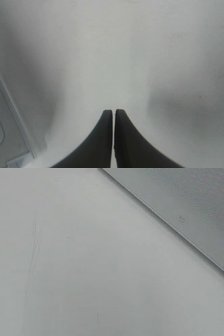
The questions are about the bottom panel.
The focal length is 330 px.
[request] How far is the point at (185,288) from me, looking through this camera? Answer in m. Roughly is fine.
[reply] Roughly 0.43 meters.
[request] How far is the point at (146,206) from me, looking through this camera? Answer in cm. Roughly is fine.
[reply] Somewhere near 51 centimeters.
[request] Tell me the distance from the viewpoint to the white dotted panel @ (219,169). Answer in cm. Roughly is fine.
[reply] Around 36 centimeters.
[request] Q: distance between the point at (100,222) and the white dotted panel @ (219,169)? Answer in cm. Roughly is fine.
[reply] Around 18 centimeters, point to point.
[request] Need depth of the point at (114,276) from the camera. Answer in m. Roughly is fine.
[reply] It's about 0.43 meters away.
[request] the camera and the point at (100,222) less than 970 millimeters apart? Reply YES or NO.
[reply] YES
